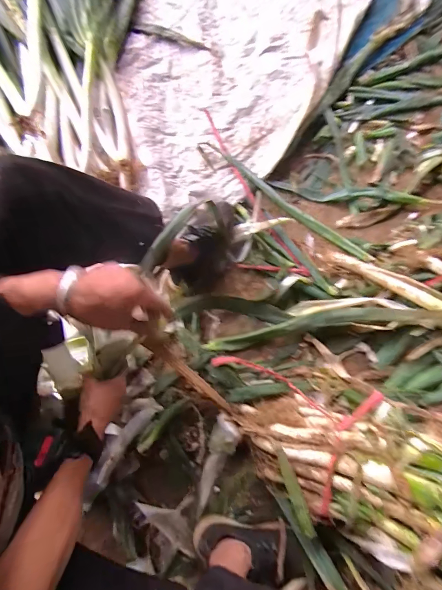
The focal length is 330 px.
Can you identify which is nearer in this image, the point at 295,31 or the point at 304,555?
the point at 304,555

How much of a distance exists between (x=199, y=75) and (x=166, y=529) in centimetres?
113.4

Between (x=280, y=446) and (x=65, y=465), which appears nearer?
(x=65, y=465)

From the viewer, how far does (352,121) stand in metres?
0.91

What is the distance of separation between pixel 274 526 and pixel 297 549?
6.1cm

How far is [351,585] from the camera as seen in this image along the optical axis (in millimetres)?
684

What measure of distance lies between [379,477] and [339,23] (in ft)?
3.90

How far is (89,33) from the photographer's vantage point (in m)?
0.83

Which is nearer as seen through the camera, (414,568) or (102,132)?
(414,568)

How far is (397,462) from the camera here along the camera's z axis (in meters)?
0.58

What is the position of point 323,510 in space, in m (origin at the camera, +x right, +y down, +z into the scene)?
(0.191, 0.401, 0.605)

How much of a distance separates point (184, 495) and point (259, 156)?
849 mm

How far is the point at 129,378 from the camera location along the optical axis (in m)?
0.76

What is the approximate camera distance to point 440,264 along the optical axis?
31.02 inches

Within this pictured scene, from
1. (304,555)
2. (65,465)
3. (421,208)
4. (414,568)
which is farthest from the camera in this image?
(421,208)

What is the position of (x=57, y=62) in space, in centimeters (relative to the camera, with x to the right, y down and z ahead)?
(-42.9, -60.9, 85.2)

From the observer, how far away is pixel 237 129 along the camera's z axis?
88.9 centimetres

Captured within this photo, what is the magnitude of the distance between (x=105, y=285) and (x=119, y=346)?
0.20m

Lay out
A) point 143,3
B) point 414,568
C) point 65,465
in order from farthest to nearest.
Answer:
point 143,3 > point 414,568 > point 65,465

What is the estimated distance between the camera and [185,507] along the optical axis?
2.329 ft

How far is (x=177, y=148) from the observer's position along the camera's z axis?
0.85 meters

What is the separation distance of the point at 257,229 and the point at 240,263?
0.09 meters

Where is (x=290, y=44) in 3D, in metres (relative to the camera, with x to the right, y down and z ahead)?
(0.201, -0.721, 0.936)
